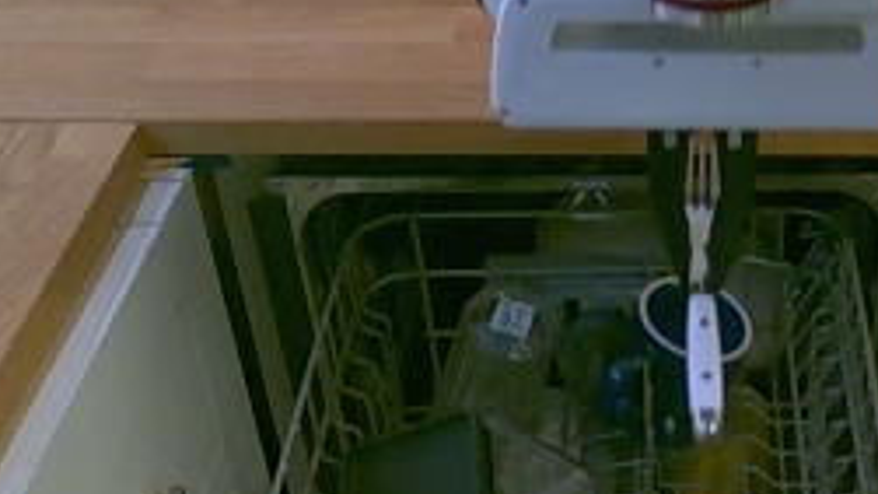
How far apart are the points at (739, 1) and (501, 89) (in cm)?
11.9
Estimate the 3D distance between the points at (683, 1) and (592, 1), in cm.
4.2
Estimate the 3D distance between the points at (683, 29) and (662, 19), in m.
0.011
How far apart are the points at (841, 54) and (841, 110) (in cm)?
2.9
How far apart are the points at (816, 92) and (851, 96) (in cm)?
1.6
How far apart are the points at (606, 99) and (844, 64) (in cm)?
11.1
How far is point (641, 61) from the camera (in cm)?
64.2
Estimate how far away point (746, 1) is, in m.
0.616
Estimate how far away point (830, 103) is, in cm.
65.2
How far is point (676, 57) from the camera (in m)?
0.641
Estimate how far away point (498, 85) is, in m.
0.650
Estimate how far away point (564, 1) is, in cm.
62.7
